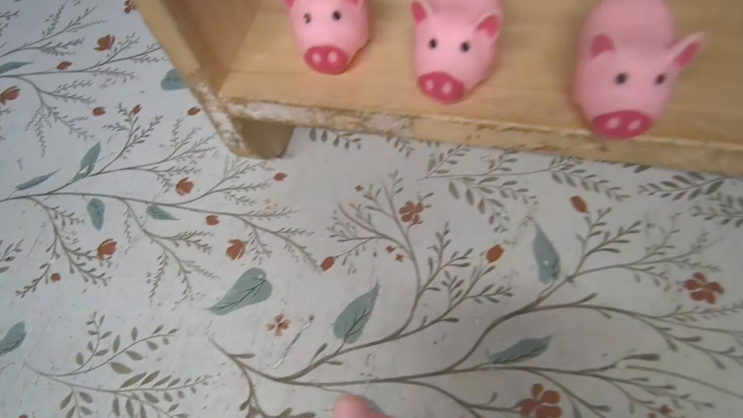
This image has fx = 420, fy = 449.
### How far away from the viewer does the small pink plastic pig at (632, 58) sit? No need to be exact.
That's 13cm.

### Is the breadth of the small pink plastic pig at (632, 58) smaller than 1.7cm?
nope

